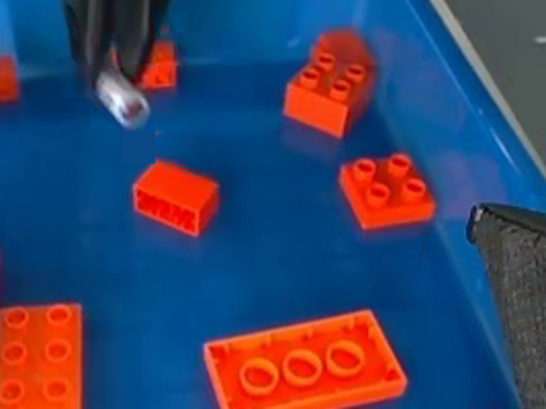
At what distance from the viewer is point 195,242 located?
317mm

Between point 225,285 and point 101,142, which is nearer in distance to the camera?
point 225,285

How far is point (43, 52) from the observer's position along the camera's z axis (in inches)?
15.00

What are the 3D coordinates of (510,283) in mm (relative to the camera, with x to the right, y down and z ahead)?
(26, 9, 97)

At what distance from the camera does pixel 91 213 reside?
0.323 m

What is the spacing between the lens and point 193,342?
0.937 ft

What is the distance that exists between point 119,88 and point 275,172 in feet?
0.246

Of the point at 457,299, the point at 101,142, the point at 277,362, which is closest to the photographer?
the point at 277,362

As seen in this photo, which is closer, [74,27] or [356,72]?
[74,27]

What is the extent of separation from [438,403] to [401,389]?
0.015 m

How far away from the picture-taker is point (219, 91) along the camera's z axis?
1.266ft

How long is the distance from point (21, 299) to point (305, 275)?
0.107 m

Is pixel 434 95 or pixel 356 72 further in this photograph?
pixel 356 72

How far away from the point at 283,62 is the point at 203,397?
7.61 inches

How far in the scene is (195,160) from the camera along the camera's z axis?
0.349m

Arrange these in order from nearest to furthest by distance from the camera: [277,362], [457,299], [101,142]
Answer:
[277,362] → [457,299] → [101,142]

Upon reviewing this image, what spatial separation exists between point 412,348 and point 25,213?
0.157m

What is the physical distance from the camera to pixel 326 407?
0.267m

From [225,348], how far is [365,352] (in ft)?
0.152

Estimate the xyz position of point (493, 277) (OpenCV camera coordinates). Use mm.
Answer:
(25, 8, 101)

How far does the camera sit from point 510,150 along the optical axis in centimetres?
28.8

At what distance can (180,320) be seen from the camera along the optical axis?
0.291 meters

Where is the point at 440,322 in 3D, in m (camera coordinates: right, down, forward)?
(0.057, 0.042, 0.301)
